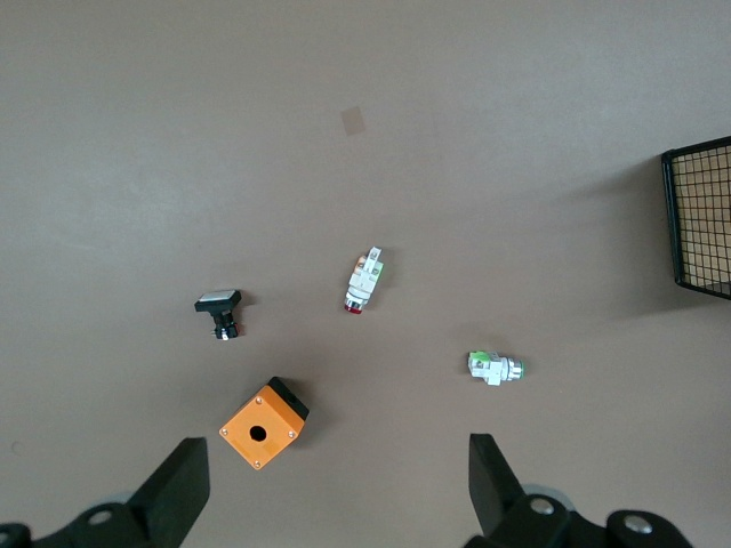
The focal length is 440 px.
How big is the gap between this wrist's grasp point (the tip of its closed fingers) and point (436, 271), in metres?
0.406

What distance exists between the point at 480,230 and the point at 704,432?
15.12 inches

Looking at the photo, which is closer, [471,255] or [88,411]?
[471,255]

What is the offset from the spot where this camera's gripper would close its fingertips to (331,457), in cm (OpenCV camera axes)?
(-4.2, 18.7, 45.1)

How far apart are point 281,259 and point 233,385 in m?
0.192

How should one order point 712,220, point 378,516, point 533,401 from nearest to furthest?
point 712,220 < point 533,401 < point 378,516

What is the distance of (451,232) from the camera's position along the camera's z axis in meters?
0.541

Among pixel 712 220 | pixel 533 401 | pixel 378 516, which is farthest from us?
pixel 378 516

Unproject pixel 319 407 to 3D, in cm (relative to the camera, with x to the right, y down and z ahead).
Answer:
(-6.8, 17.5, 60.3)

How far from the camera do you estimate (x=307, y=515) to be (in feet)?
2.092

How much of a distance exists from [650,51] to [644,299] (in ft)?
0.920

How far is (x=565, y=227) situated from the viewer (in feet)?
1.726

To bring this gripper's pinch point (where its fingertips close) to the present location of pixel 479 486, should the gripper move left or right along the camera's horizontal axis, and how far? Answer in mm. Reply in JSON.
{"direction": "right", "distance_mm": 44}

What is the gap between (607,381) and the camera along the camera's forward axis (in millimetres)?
556

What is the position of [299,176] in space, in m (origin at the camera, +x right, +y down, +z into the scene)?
(-0.086, -0.127, 0.547)

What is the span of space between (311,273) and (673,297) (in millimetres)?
443

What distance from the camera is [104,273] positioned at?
0.598 m

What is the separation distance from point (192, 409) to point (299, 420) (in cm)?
17.2

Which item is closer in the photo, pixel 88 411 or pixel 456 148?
pixel 456 148

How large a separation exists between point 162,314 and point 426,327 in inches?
14.04

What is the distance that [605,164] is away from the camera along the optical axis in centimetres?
50.8

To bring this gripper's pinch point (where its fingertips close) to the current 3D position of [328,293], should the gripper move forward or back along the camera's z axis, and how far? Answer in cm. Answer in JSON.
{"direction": "forward", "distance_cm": 40.8}

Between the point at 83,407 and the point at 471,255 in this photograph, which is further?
the point at 83,407

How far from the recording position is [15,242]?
0.602 metres

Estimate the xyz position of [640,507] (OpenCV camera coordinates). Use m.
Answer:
(0.360, 0.303, 0.582)

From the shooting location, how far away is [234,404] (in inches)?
24.26

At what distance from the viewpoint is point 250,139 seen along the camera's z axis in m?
0.544
